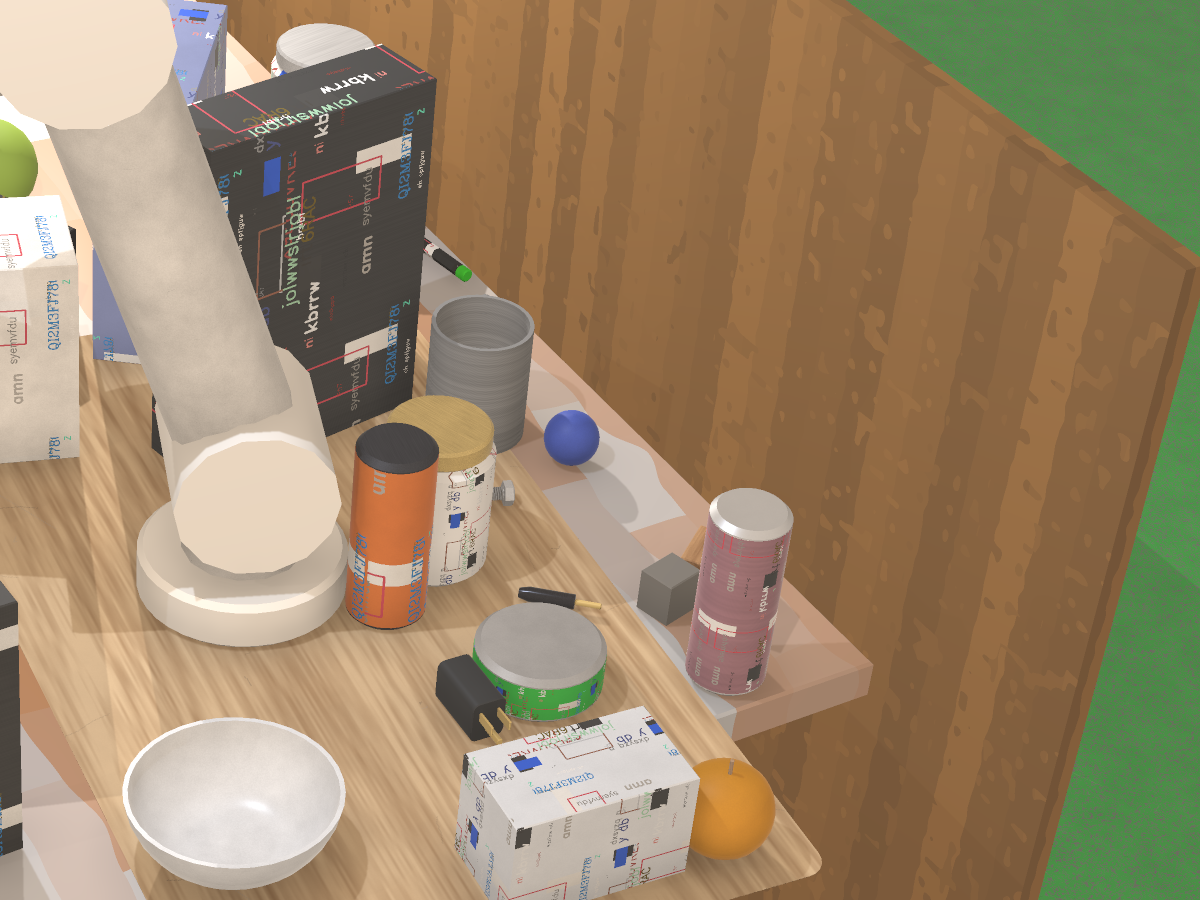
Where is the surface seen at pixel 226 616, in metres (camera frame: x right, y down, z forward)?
(-0.237, 0.106, 1.775)

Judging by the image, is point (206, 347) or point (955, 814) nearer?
point (206, 347)

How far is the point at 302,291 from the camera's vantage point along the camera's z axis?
1898mm

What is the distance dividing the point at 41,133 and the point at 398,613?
0.693m

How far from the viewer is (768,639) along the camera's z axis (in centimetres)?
178.9

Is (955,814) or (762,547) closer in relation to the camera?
(762,547)

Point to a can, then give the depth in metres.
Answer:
[738,591], 1.752 metres

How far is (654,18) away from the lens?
7.347 feet

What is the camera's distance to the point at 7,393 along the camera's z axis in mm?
1895

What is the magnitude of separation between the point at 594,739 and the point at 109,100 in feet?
1.514

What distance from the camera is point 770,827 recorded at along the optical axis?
5.463 feet

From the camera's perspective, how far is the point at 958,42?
472.2 centimetres

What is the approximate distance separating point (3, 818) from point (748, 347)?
0.837 metres

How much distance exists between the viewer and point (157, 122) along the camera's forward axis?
1596mm

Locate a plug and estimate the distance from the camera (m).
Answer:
[554, 598], 1.856 m

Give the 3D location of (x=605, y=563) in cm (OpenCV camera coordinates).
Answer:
(0.4, 7.7, 190.7)

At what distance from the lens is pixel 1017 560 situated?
6.579 ft

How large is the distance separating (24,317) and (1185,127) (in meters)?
3.037

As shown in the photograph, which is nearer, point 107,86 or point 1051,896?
point 107,86
